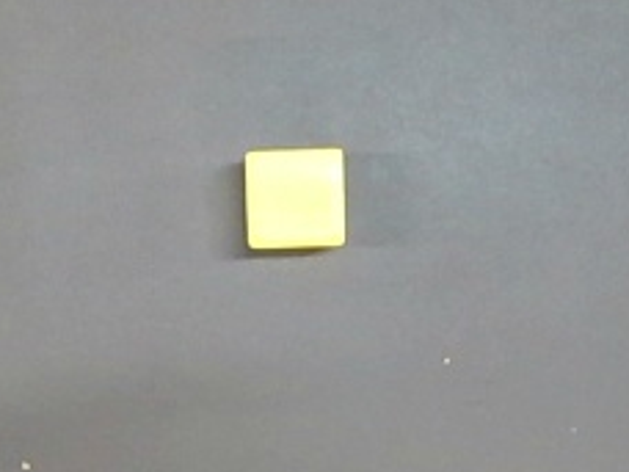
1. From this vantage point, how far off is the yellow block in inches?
approximately 21.5 inches
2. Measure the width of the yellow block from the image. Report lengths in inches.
approximately 1.9 inches
